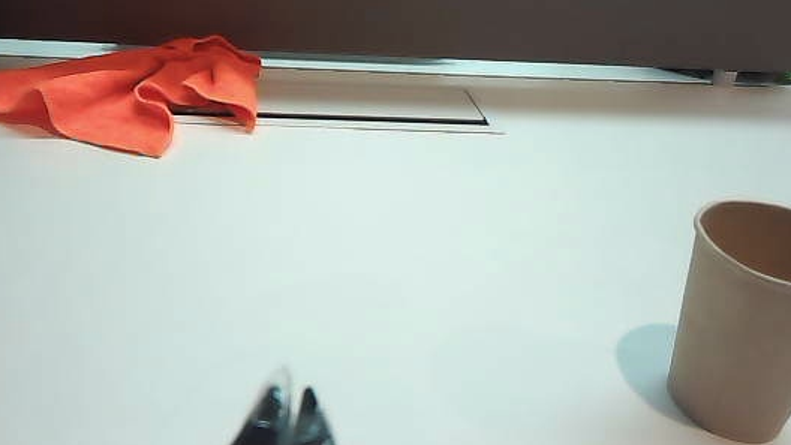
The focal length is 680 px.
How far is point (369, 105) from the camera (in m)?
0.65
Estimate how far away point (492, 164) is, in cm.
55.7
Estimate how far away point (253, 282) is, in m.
0.39
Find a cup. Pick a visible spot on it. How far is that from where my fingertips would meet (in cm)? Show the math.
Where the fingertips would meet: at (287, 415), depth: about 9.5 cm
Cup: at (749, 318), depth: about 28.5 cm
Forward = object depth - fingertip depth = 28.5 - 9.5 = 19.0 cm
Right of the fingertips: about 17.4 cm
Down from the fingertips: about 3.6 cm
Straight-line distance = sqrt(forward^2 + right^2 + down^2) = sqrt(19.0^2 + 17.4^2 + 3.6^2) = 26.0 cm
